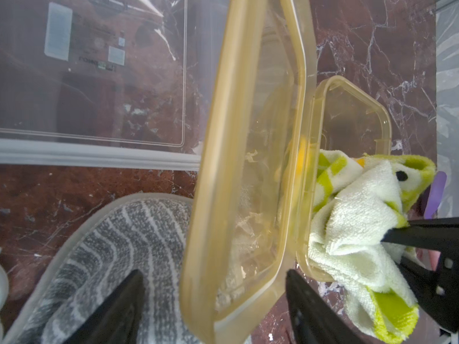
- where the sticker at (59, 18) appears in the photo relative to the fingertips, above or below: above
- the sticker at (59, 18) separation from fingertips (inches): 7.5
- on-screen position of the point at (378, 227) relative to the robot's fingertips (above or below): above
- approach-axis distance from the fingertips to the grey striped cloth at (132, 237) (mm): 36
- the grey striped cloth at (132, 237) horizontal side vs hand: left
